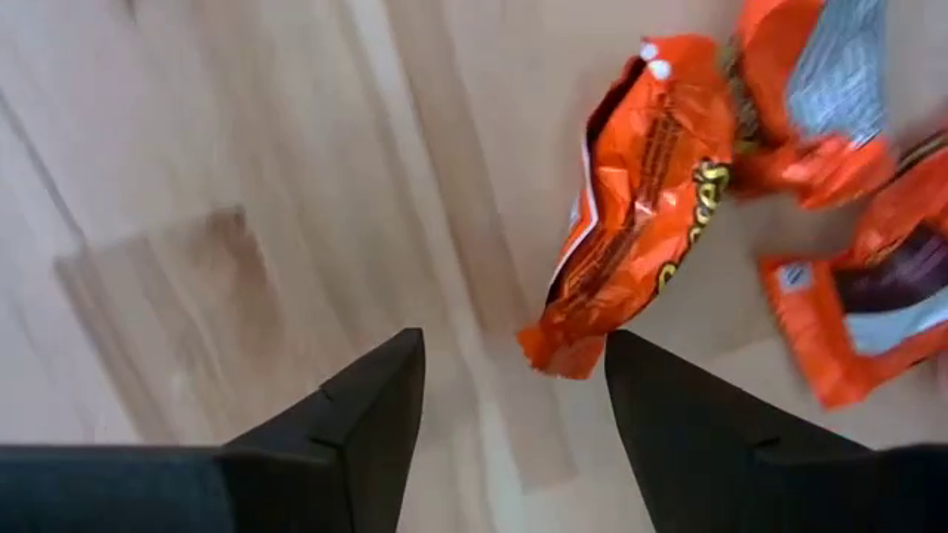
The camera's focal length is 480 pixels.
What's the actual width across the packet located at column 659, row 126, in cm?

2.5 cm

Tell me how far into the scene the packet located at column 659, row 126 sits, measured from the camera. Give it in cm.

9.5 cm

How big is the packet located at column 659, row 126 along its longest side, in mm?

76 mm

